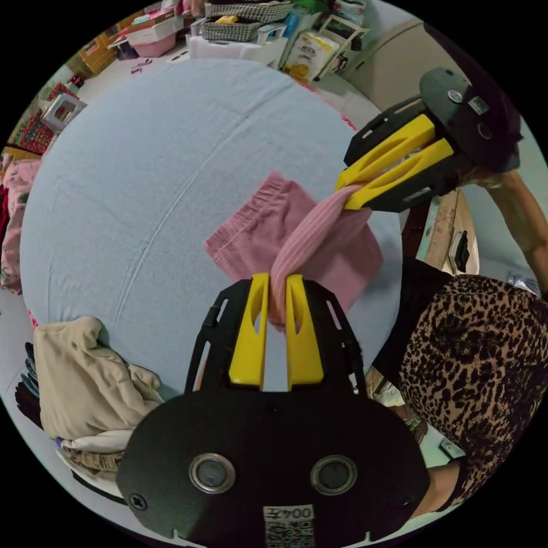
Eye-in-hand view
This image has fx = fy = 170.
- how far away is the spot at (122, 276) from the camera in this shot
Tell me briefly.
- Approximately 28.1 centimeters.
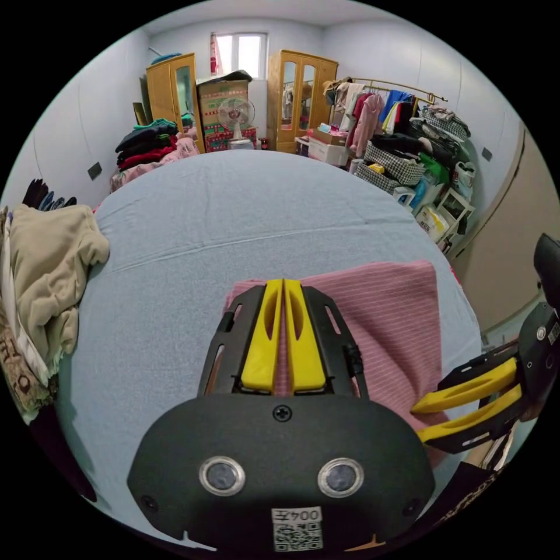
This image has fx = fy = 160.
- how far away is the spot at (154, 361) from the camera in this shot
Tell me briefly.
- Approximately 17.2 centimeters.
